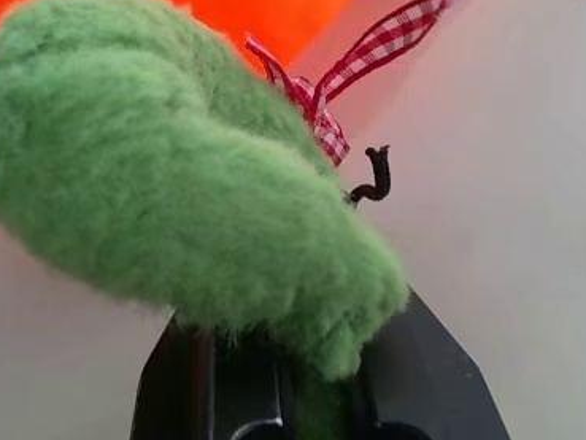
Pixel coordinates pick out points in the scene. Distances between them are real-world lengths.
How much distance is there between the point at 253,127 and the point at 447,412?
1.74 inches

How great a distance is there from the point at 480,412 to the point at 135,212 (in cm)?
3.8

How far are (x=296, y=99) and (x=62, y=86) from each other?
4.7 centimetres

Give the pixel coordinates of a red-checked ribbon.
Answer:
(397, 29)

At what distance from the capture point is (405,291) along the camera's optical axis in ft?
0.229

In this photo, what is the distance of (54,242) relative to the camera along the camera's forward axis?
5.5 cm

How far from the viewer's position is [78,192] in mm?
54

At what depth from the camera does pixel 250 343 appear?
0.214ft

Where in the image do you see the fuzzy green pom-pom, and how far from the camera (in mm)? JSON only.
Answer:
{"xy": [175, 196], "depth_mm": 55}

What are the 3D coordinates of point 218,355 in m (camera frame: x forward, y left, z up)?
(0.064, 0.008, -0.014)

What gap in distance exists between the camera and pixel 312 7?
0.140 m

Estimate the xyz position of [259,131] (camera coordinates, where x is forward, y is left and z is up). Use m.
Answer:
(0.088, 0.005, 0.012)

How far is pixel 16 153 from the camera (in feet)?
0.180

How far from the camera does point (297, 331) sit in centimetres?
6.3

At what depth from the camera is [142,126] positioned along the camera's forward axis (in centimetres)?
5.6

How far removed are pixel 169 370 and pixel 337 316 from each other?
18 millimetres
